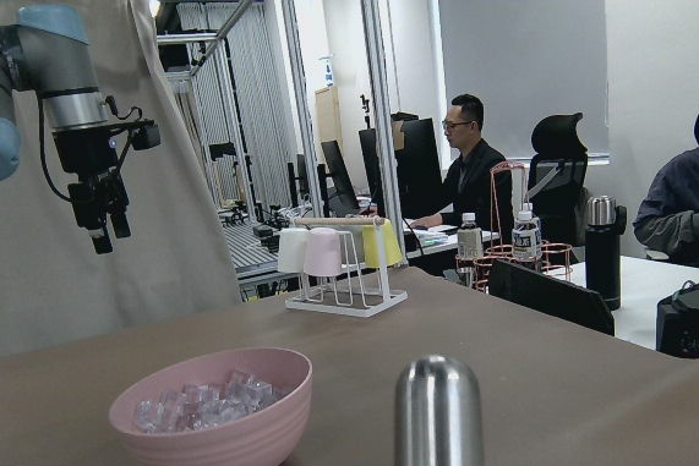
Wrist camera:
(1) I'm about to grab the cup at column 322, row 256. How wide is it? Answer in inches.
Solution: 2.7
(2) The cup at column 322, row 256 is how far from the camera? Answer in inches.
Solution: 42.8
